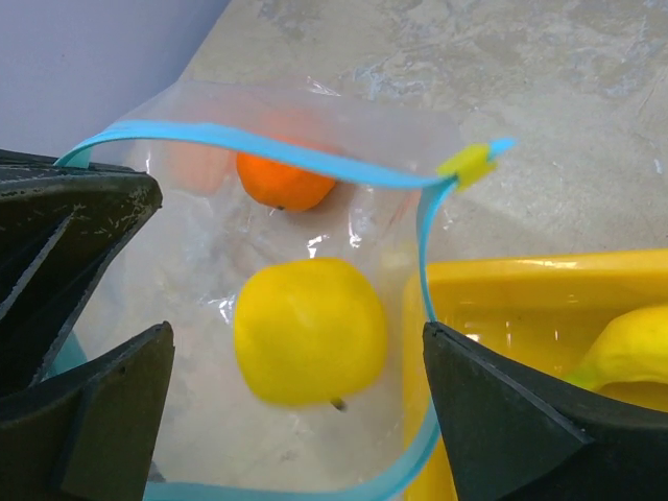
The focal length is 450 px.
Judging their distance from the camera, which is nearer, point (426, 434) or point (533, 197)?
point (426, 434)

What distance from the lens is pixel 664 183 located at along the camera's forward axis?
0.269 m

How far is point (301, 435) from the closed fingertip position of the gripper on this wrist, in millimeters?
197

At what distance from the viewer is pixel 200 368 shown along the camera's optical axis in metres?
0.366

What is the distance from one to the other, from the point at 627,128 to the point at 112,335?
17.37 inches

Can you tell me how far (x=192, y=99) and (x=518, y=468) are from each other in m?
0.459

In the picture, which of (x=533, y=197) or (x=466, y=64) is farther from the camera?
(x=466, y=64)

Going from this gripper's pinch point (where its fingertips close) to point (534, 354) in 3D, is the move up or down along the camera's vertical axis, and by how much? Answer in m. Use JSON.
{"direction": "down", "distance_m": 0.032}

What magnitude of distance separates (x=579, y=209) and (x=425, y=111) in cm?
12.9

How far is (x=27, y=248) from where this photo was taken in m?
0.108

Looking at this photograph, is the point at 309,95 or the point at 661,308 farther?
the point at 309,95

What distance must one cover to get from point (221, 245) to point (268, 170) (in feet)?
0.369

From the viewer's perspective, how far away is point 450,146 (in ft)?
1.078

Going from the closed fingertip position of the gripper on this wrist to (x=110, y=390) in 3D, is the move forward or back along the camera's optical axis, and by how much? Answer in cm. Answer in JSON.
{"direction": "back", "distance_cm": 5.3}

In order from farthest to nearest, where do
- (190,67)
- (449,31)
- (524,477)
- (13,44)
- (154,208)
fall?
(190,67) > (13,44) > (449,31) > (154,208) > (524,477)

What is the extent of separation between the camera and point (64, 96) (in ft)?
1.415

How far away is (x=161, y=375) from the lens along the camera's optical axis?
13.0cm

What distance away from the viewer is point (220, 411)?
0.348m

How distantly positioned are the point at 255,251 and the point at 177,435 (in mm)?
163

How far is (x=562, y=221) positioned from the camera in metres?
0.285

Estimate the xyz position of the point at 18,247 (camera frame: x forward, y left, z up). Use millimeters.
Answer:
(106, 78, 1)

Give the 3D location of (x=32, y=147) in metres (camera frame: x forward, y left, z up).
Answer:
(0.433, 0.302, 0.103)

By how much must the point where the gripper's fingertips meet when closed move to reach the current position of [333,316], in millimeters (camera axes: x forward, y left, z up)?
(86, -11, -6)

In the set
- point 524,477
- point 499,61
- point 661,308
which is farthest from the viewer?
point 499,61

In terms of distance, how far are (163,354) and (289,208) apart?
0.211 meters

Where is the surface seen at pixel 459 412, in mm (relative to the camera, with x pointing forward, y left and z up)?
(116, -32, -41)

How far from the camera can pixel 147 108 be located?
1.603ft
